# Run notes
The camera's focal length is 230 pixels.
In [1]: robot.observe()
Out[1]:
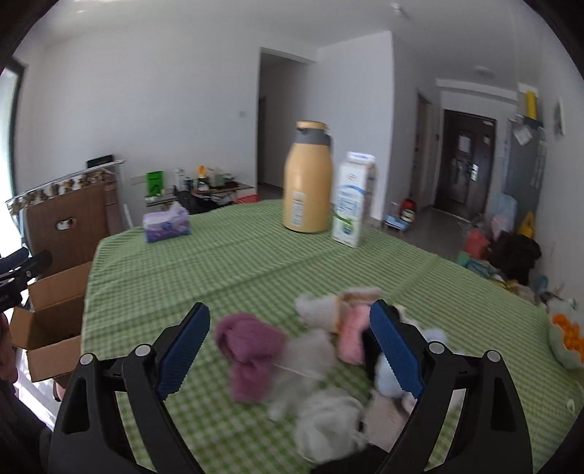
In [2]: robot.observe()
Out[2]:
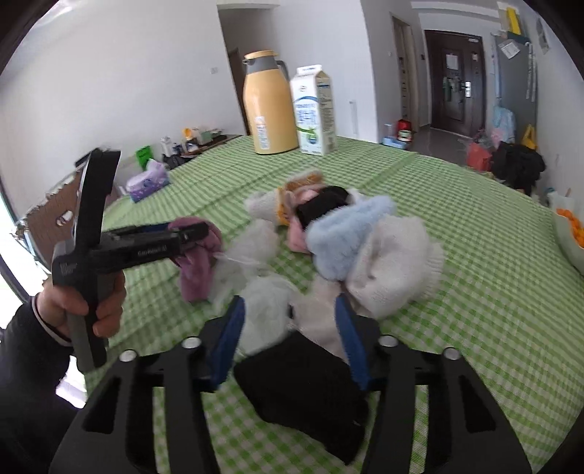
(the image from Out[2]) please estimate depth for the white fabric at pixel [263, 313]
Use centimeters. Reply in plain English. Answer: In camera coordinates, the white fabric at pixel [263, 313] has a depth of 17.9 centimeters.
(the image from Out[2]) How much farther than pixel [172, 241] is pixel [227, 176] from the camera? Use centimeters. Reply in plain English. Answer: Seen from the camera, pixel [227, 176] lies further off than pixel [172, 241] by about 35.4 centimeters.
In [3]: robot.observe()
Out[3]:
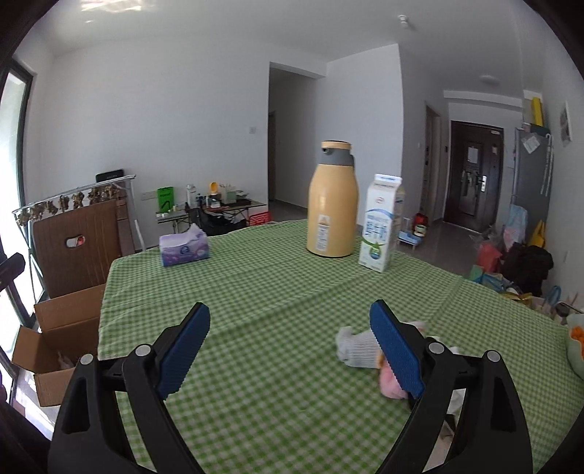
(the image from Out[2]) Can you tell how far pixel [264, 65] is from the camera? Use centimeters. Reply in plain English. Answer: The depth of pixel [264, 65] is 46.4 centimeters.
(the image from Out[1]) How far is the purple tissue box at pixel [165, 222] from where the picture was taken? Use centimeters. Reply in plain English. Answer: The purple tissue box at pixel [165, 222] appears at a camera distance of 54.8 centimeters.
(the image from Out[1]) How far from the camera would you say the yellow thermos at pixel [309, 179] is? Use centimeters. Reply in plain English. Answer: Seen from the camera, the yellow thermos at pixel [309, 179] lies at a depth of 58.3 centimeters.
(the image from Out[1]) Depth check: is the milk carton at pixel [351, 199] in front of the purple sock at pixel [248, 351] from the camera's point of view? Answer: nope
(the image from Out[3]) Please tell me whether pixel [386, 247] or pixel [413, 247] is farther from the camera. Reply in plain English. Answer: Measured from the camera, the farther of pixel [386, 247] and pixel [413, 247] is pixel [413, 247].
